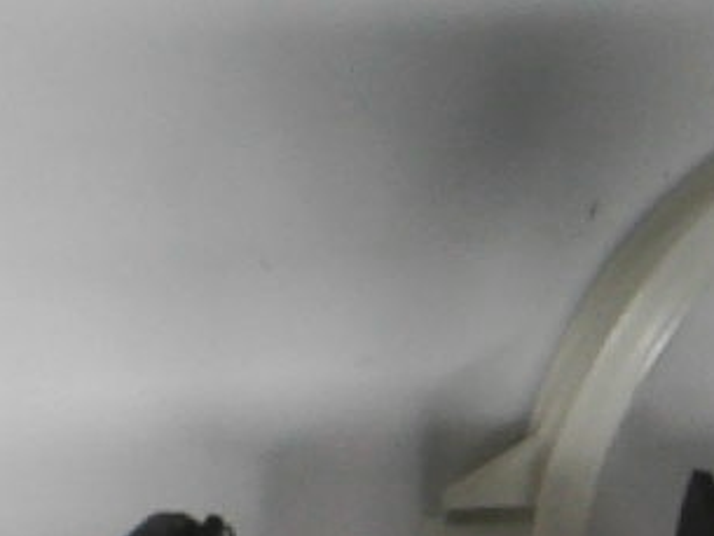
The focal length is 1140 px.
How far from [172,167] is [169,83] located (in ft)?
0.03

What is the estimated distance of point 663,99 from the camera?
143mm

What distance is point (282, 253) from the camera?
0.15 m

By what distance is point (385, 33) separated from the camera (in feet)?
0.47

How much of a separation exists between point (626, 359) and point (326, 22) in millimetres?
55

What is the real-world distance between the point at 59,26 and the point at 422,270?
53 mm

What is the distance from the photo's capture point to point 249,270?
146 millimetres

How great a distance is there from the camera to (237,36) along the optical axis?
143 millimetres

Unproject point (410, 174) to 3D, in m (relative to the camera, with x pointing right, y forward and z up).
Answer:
(0.007, 0.145, 0.012)

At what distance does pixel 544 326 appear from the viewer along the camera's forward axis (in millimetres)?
146

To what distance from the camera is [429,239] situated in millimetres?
145

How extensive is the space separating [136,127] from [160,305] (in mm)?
22

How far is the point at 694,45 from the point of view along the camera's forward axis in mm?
142

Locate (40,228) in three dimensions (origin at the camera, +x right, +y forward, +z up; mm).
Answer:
(-39, 146, 5)

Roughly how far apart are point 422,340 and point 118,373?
0.127 feet

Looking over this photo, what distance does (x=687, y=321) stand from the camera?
0.478 feet

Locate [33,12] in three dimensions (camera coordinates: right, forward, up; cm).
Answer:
(-3.8, 14.3, 3.0)

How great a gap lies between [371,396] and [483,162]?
0.03 m
